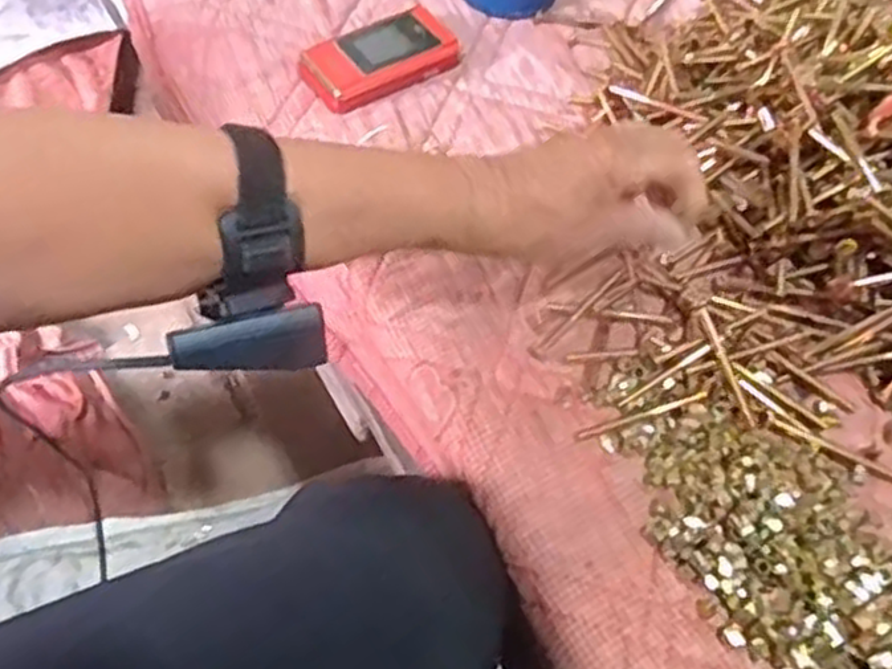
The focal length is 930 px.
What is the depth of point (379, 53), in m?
0.634
